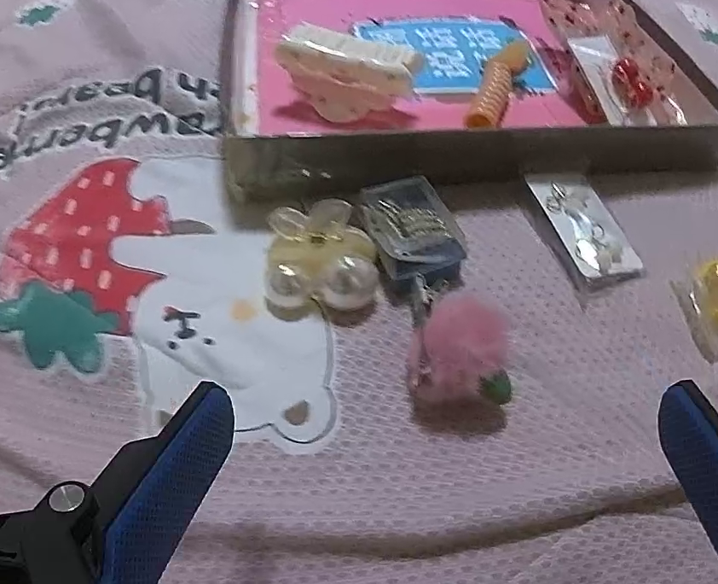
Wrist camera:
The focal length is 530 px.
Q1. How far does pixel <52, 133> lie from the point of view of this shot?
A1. 0.254 m

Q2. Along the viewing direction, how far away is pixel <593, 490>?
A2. 0.163 m

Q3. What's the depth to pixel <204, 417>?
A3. 0.104 m

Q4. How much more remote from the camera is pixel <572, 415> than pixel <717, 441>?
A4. 0.107 m

